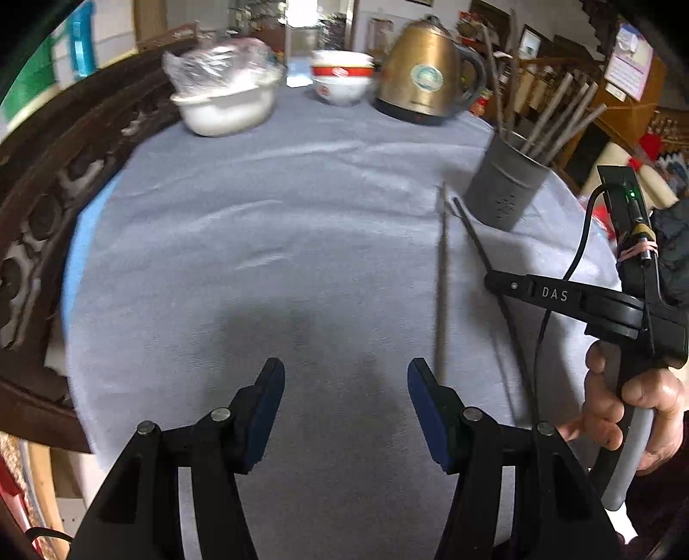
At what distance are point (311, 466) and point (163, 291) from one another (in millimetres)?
180

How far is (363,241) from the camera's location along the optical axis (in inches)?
9.05

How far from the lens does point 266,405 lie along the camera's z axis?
0.087m

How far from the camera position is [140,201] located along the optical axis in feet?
0.804

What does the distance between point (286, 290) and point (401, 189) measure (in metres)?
0.177

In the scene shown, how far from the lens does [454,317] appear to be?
0.199 metres

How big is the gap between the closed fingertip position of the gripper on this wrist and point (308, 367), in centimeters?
4.8

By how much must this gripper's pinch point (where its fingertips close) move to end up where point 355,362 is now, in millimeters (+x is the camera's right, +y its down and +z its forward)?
(8, 11, 44)

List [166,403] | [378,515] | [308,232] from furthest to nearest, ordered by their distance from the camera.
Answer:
1. [308,232]
2. [166,403]
3. [378,515]

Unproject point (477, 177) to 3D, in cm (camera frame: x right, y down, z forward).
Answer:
(14.7, -13.0, 24.3)

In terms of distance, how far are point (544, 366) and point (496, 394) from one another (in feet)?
0.213

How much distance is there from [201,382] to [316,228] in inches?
6.30

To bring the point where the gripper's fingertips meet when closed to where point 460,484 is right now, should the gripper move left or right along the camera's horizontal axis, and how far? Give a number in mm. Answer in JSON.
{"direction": "right", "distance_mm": 30}

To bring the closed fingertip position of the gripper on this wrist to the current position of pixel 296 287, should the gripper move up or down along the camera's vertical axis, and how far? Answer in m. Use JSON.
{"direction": "up", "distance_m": 0.041}

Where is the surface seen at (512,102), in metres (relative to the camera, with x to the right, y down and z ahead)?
(1.903, -2.175, 1.909)

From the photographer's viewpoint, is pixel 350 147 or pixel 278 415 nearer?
pixel 278 415

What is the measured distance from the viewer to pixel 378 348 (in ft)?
0.595

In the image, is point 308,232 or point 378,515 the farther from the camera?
point 308,232

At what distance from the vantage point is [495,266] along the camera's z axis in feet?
0.759

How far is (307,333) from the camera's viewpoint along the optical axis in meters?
0.183

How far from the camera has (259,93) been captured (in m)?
0.298

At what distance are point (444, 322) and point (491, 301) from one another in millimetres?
57

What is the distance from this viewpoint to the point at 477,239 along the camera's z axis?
0.814 feet

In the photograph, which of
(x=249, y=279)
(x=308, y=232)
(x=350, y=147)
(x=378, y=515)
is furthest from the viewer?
(x=350, y=147)

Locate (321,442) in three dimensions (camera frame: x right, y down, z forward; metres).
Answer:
(-0.014, 0.091, 0.145)

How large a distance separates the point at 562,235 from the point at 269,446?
43.6cm

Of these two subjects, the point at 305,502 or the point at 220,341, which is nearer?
the point at 305,502
